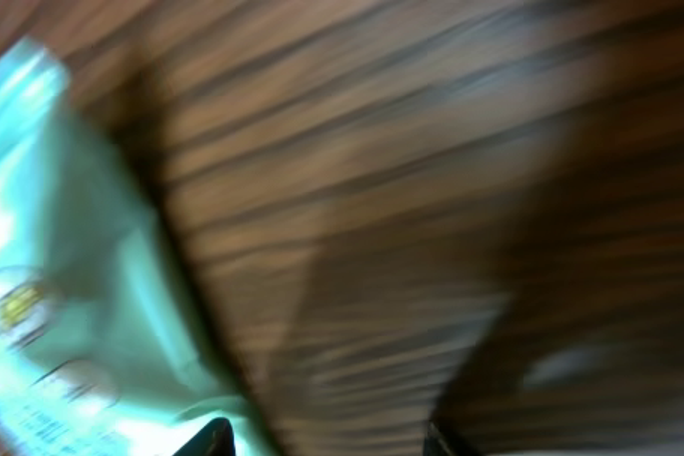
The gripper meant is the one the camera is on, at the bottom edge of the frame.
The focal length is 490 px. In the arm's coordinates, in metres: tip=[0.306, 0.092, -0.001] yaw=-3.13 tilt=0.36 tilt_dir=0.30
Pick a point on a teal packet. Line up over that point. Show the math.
Teal packet: pixel (9, 252)
Going straight down, the gripper lands at: (342, 411)
Error right in the image ≈ -0.062 m
Error up in the image ≈ 0.034 m
Image right, in the arm's axes = (cos(yaw), sin(yaw)) = (cos(-3.13), sin(-3.13)) = (-1.000, -0.012)
Image up, in the arm's axes = (-sin(yaw), cos(yaw)) = (0.012, -1.000)
Move = error right × image right + error up × image up = -0.062 × (-1.000, -0.012) + 0.034 × (0.012, -1.000) = (0.062, -0.033) m
Goal = tip + move = (0.306, 0.092) + (0.062, -0.033) = (0.368, 0.059) m
Distance to move = √(0.062² + (-0.033)²) = 0.070 m
Lined up before moving (within 0.02 m)? 0.070 ≥ 0.02, so no
